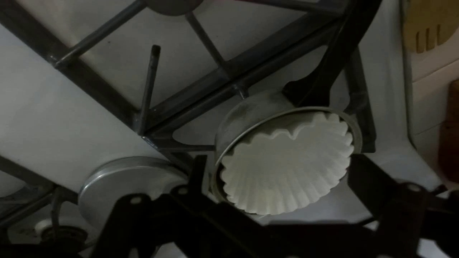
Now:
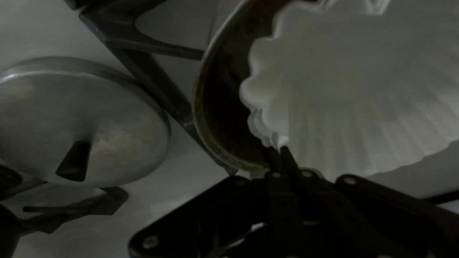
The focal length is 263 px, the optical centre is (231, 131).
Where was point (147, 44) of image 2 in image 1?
[180, 148]
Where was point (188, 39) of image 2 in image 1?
[202, 136]
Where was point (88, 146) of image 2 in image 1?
hidden
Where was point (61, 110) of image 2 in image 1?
[128, 188]
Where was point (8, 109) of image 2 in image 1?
[98, 192]
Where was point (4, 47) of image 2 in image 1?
[96, 157]
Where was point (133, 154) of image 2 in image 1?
hidden
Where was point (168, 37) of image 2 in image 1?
[190, 137]
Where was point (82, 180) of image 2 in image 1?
hidden
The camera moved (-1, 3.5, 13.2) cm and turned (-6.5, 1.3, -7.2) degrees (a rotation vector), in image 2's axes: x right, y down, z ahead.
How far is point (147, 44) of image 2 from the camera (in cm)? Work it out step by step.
Same point in image 1: (180, 148)
Lens distortion: small
Corrected for the turn = (180, 148) rotated by (6.5, -1.3, 7.2) degrees = (174, 111)
Disparity in y = 111 - 44 = 67 px
Pixels from centre = 111 - 131 = -20 px
Depth = (focal length × move down - pixels from centre × move ahead) / disparity = (263 × 3.5 - (-20) × 13.2) / 67 = (920.5 - (-264)) / 67 = 1184.5 / 67 = 17.7 cm
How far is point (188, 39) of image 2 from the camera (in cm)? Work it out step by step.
Same point in image 1: (202, 136)
Lens distortion: small
Corrected for the turn = (202, 136) rotated by (6.5, -1.3, 7.2) degrees = (197, 102)
Disparity in y = 102 - 39 = 63 px
Pixels from centre = 102 - 131 = -29 px
Depth = (focal length × move down - pixels from centre × move ahead) / disparity = (263 × 3.5 - (-29) × 13.2) / 63 = (920.5 - (-382.8)) / 63 = 1303.3 / 63 = 20.7 cm
